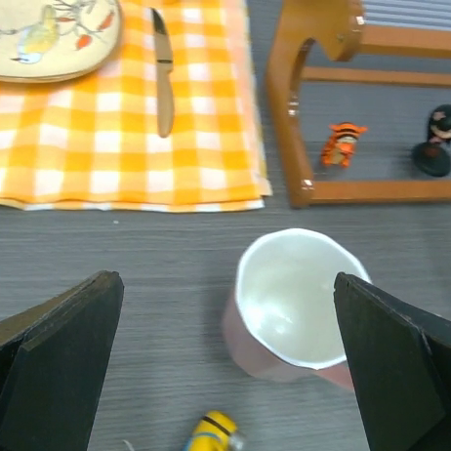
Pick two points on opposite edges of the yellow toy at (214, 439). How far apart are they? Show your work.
True size: about 3.6 cm
Edges: (189, 439), (243, 439)
Size in the image = 243 - 189 = 54 px
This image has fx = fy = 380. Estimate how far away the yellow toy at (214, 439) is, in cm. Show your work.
Distance = focal length * true size / size in the image = 380 * 3.6 / 54 = 25.3 cm
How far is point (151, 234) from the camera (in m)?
0.34
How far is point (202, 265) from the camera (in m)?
0.34
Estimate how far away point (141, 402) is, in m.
0.28
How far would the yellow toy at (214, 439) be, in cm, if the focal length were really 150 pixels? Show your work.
Distance = focal length * true size / size in the image = 150 * 3.6 / 54 = 10.0 cm
